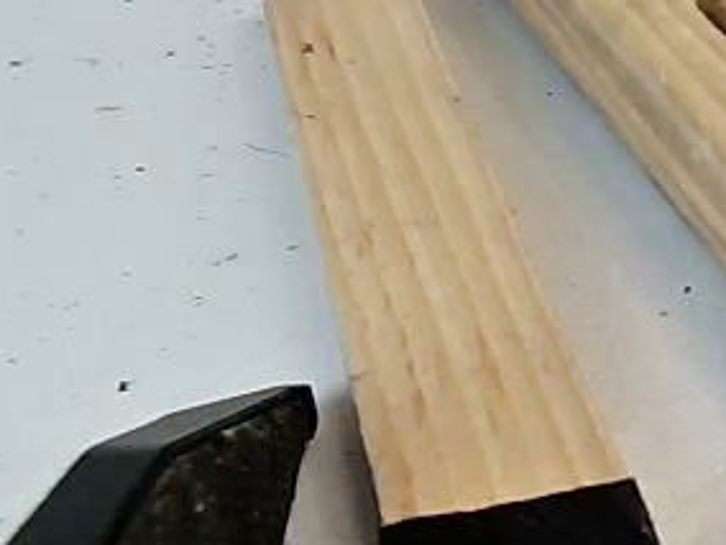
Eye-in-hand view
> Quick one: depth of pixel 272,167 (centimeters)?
Roughly 13.6 centimeters from the viewpoint.
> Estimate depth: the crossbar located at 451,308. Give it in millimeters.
The crossbar located at 451,308 sits about 98 millimeters away.
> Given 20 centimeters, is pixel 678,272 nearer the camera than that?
Yes
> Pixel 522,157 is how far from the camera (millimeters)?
About 130 millimeters.
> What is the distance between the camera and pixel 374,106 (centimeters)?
Roughly 12.4 centimeters.
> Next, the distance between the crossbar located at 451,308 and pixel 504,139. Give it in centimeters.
The distance is about 4.6 centimeters.
